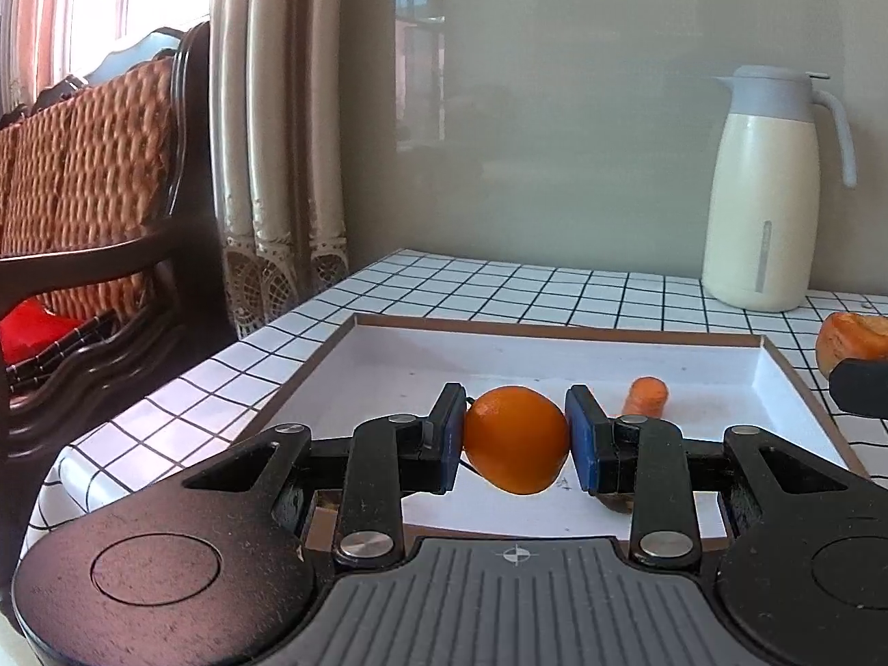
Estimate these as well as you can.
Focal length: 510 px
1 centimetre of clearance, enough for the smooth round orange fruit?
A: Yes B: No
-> B
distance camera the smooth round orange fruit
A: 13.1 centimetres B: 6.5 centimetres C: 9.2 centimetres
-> A
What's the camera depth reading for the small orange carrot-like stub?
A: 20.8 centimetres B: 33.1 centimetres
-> B
